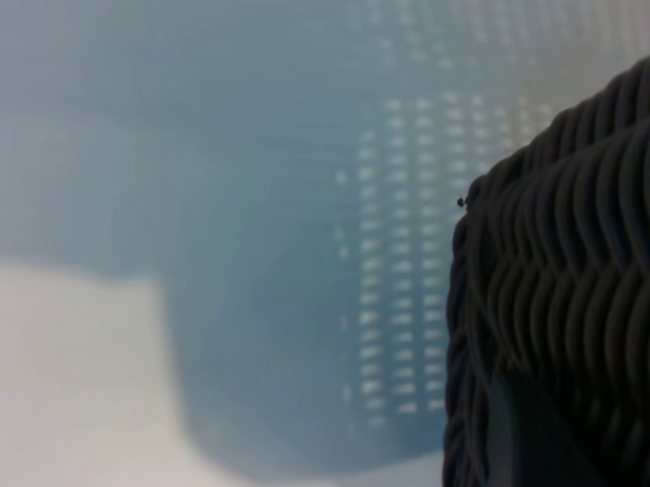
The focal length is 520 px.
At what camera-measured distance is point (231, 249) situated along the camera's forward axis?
17.6cm

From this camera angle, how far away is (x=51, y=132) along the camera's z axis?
0.15 m

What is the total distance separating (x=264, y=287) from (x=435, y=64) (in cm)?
10.7

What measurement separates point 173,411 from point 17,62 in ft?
0.38

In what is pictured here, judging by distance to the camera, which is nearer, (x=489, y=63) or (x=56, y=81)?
(x=56, y=81)

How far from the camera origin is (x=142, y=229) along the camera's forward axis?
16.5cm

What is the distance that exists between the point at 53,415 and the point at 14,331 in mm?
28

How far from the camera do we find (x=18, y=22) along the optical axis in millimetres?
149

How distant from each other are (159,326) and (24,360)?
1.50 inches

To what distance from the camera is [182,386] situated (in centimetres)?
17.1

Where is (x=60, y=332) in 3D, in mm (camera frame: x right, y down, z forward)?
(-81, 31, 158)

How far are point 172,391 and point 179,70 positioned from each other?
0.339ft

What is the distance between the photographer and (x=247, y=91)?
0.584 feet

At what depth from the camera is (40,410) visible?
0.512 feet

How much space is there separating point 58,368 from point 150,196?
5.8cm

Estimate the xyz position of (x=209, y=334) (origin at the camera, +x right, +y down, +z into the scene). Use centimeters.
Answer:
(-4.0, 3.5, 17.4)

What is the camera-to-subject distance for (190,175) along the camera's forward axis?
171 millimetres

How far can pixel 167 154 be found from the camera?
0.17 meters

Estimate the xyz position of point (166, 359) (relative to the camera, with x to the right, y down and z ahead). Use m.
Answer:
(-0.053, 0.042, 0.169)
